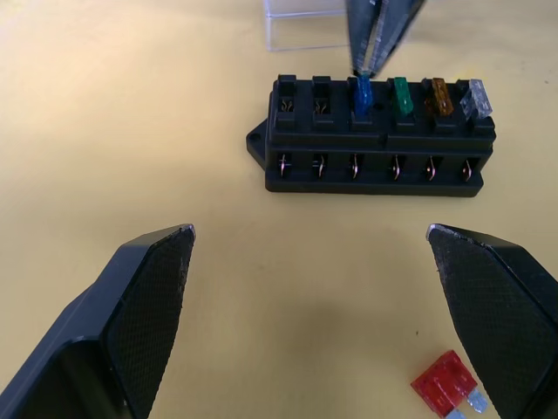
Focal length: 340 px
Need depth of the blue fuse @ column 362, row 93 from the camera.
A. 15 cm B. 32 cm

A

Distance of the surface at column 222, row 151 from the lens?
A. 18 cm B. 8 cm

A

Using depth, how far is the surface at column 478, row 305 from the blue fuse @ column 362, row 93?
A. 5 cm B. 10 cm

B

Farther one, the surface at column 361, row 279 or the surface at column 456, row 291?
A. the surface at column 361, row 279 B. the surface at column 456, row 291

A

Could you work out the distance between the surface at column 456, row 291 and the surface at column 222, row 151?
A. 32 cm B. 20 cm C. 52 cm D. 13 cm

D

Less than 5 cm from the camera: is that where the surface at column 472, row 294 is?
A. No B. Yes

A

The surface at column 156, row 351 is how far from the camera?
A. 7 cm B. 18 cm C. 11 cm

A

